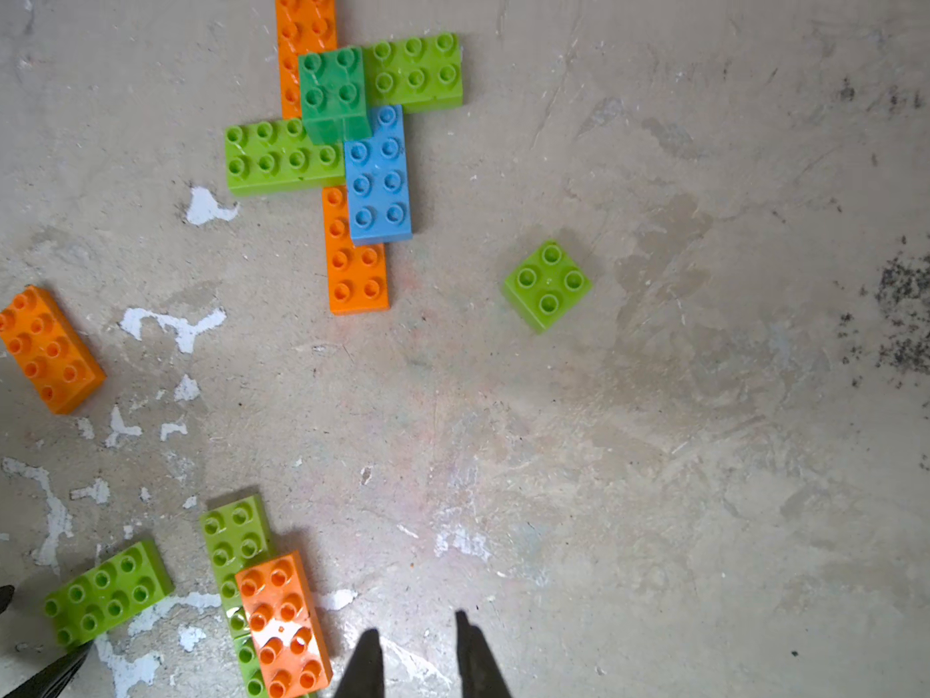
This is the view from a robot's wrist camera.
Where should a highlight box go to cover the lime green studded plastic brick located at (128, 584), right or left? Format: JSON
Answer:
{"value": "left"}
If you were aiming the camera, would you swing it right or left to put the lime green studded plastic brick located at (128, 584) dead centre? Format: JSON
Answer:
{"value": "left"}
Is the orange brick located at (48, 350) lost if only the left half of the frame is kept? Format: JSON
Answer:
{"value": "no"}
